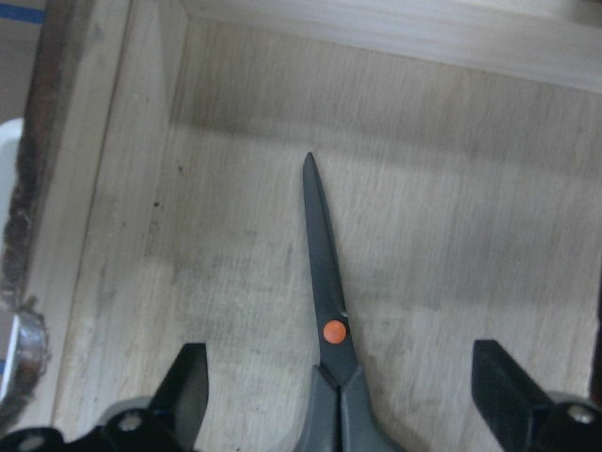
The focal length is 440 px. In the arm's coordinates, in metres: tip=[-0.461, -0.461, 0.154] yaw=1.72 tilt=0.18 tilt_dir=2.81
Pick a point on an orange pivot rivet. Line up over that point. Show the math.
Orange pivot rivet: at (335, 331)
Going straight down, the gripper lands at: (328, 366)
Offset right in the image ≈ 0.003 m
Offset up in the image ≈ 0.014 m
Image right, in the arm's axes = (cos(yaw), sin(yaw)) = (cos(1.72), sin(1.72)) = (-0.149, 0.989)
Image up, in the arm's axes = (-sin(yaw), cos(yaw)) = (-0.989, -0.149)
Move = offset right × image right + offset up × image up = 0.003 × (-0.149, 0.989) + 0.014 × (-0.989, -0.149) = (-0.014, 0.001) m
New position = tip + move = (-0.461, -0.461) + (-0.014, 0.001) = (-0.475, -0.460) m
Length of the move = √((-0.014)² + 0.001²) = 0.014 m
Lined up already (within 0.02 m)? 0.014 < 0.02, so yes
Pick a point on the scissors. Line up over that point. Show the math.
Scissors: at (341, 424)
Going straight down, the gripper lands at: (328, 366)
Offset right in the image ≈ 0.005 m
Offset up in the image ≈ -0.024 m
Image right, in the arm's axes = (cos(yaw), sin(yaw)) = (cos(1.72), sin(1.72)) = (-0.149, 0.989)
Image up, in the arm's axes = (-sin(yaw), cos(yaw)) = (-0.989, -0.149)
Move = offset right × image right + offset up × image up = 0.005 × (-0.149, 0.989) + (-0.024) × (-0.989, -0.149) = (0.023, 0.009) m
New position = tip + move = (-0.461, -0.461) + (0.023, 0.009) = (-0.438, -0.452) m
Length of the move = √(0.023² + 0.009²) = 0.025 m
Lined up already (within 0.02 m)? 0.025 ≥ 0.02, so no
